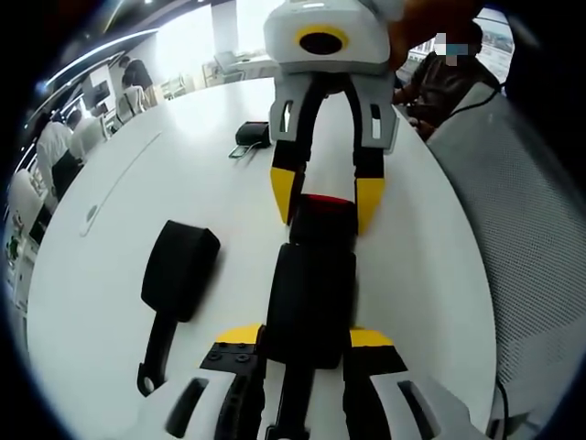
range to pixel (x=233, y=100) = 14.3 inches
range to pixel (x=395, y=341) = 4.3 inches
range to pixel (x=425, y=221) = 6.5 inches
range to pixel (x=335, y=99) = 13.6 inches
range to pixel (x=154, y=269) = 4.4 inches
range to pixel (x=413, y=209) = 6.8 inches
